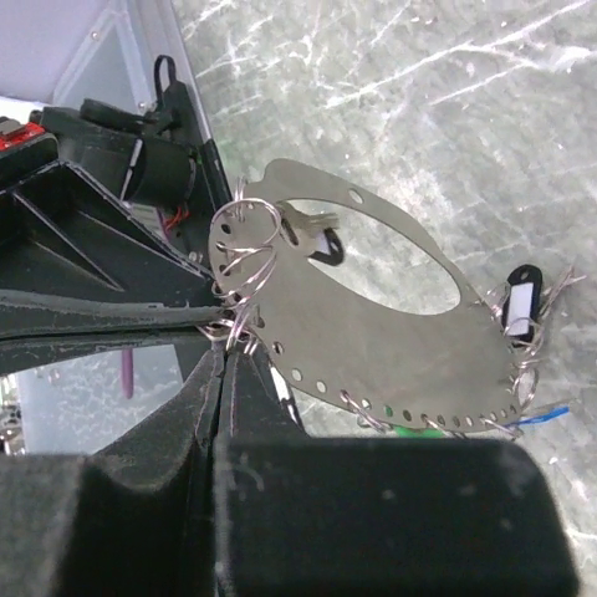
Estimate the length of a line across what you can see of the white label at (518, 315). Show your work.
Physical span ≈ 2.9 cm
Endpoints: (517, 336), (521, 284)
Apparent span = √((521 - 517)² + (336 - 284)²) = 52 px
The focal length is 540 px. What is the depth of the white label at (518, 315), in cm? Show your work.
Distance = focal length · physical span / apparent span = 540 · 2.9 / 52 = 30.1 cm
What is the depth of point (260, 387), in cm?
11.1
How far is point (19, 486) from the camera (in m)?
0.032
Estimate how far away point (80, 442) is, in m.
0.652
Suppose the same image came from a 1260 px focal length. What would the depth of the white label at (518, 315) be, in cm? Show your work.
Distance = focal length · physical span / apparent span = 1260 · 2.9 / 52 = 70.3 cm
